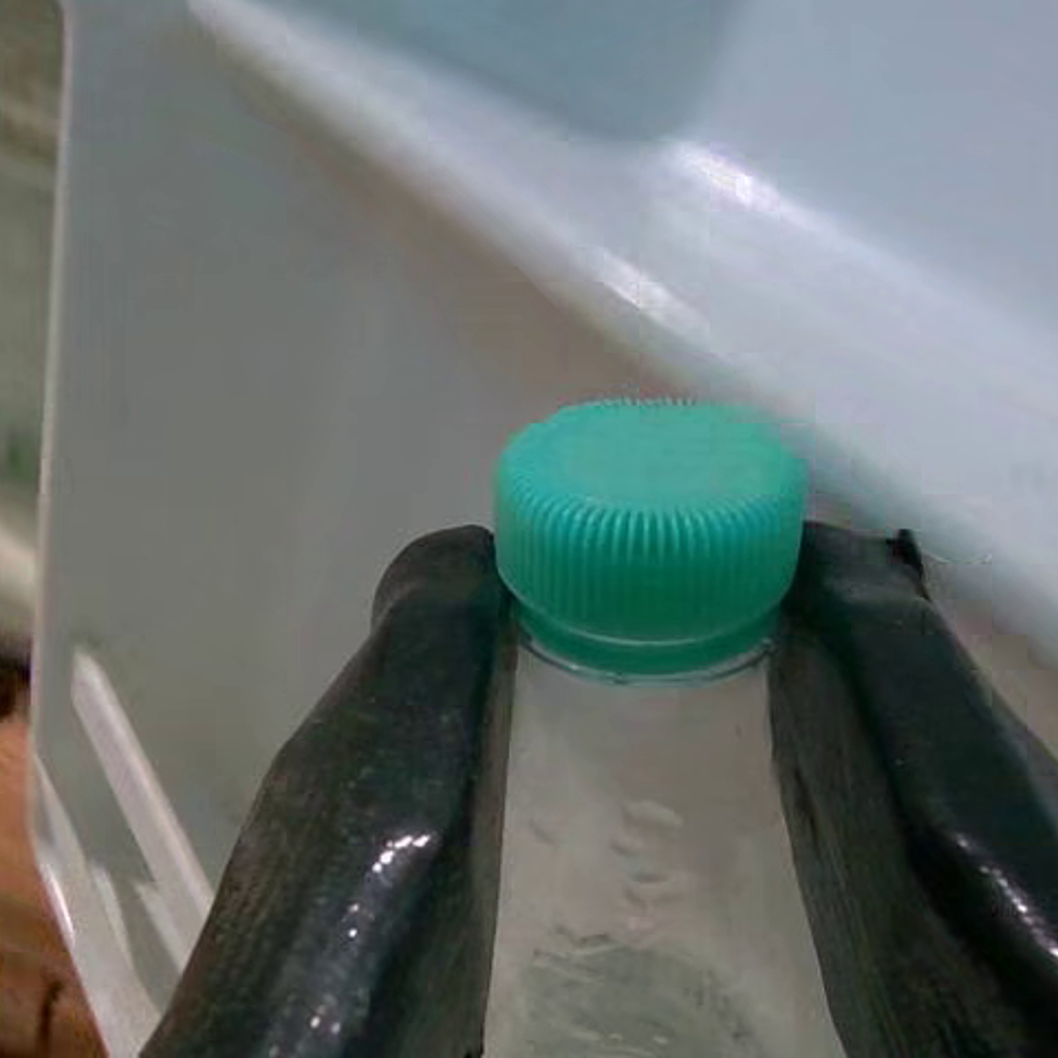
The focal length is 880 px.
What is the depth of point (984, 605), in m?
0.074
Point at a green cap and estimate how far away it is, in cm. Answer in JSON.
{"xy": [646, 525], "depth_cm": 7.5}
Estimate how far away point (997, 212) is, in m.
0.137
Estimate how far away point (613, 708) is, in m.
0.086
